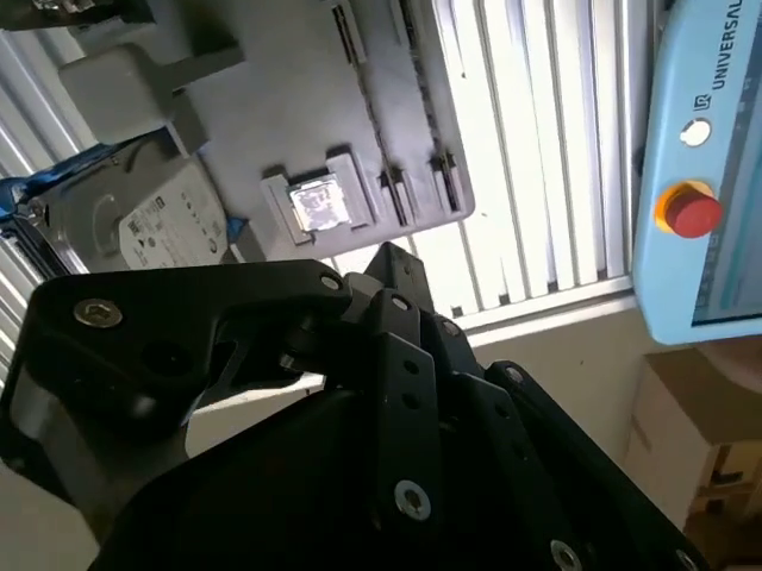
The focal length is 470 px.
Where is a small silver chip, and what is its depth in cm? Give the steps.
Pixel: (318, 199)
Endpoints: (294, 212), (344, 197)
Size in pixels = √((344 - 294)² + (212 - 197)²) = 52 px
True size ≈ 3.7 cm
Distance = focal length · true size / size in pixels = 470 · 3.7 / 52 = 33.4 cm
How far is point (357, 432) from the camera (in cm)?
8.0
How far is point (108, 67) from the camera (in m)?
0.163
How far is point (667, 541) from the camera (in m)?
0.078
